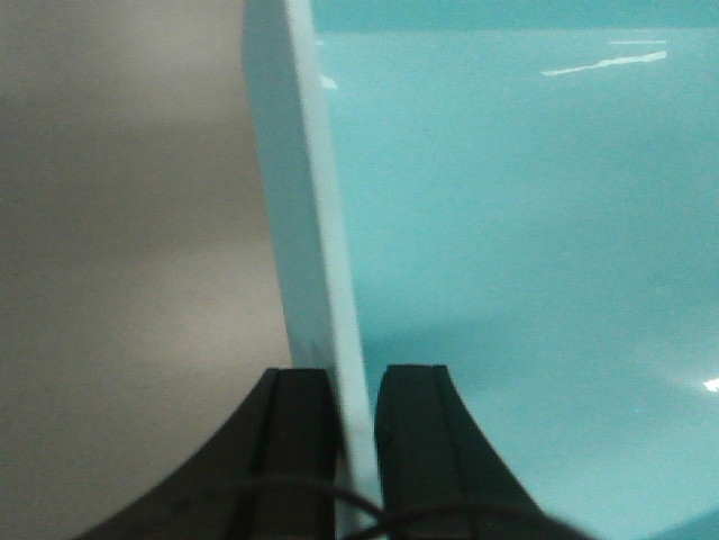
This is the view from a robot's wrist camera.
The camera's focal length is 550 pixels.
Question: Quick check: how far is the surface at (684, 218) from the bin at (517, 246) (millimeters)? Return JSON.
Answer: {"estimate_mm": 88}

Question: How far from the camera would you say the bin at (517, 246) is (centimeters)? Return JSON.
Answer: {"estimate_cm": 19.7}

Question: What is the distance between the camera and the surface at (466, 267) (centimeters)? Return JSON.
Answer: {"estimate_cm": 18.9}

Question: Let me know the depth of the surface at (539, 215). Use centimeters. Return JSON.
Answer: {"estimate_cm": 20.2}

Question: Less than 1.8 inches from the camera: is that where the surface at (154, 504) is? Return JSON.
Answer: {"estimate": false}

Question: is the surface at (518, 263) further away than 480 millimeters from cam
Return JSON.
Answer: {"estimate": false}

